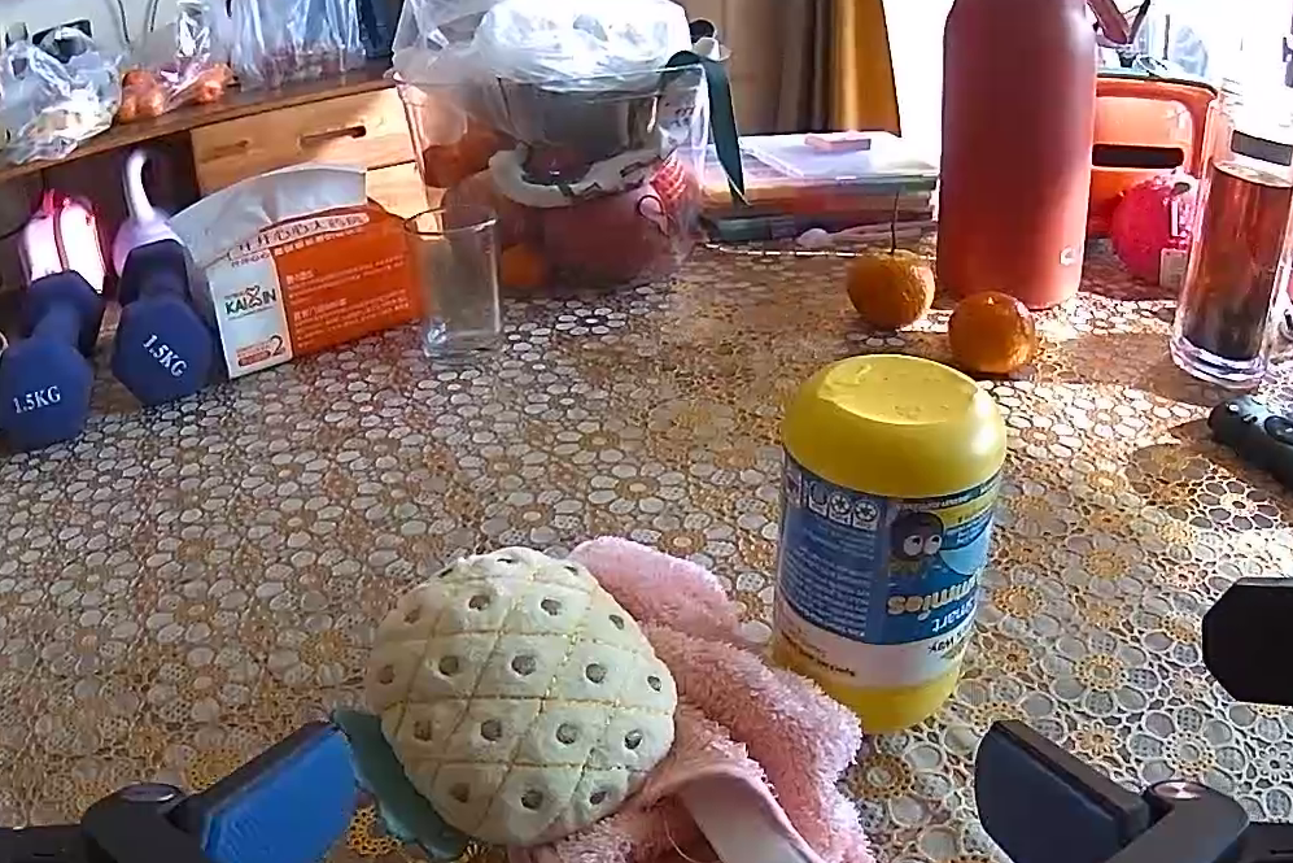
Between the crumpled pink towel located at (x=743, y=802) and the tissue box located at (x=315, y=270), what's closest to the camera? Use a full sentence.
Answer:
In the depth comparison of the crumpled pink towel located at (x=743, y=802) and the tissue box located at (x=315, y=270), the closer one is the crumpled pink towel.
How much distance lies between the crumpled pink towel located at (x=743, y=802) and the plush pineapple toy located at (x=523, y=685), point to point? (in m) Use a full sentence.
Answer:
The distance from the crumpled pink towel located at (x=743, y=802) to the plush pineapple toy located at (x=523, y=685) is 0.058 m.
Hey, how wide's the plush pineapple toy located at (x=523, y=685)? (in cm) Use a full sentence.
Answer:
Side to side, the width of the plush pineapple toy located at (x=523, y=685) is about 6.7 cm.
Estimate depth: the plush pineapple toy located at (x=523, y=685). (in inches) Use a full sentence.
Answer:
In camera coordinates, the plush pineapple toy located at (x=523, y=685) has a depth of 8.7 in.
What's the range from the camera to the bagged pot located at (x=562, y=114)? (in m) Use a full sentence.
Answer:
Relative to the camera, the bagged pot located at (x=562, y=114) sits at a depth of 0.553 m.
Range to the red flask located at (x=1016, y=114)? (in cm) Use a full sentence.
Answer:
The distance from the camera to the red flask located at (x=1016, y=114) is 52.6 cm.
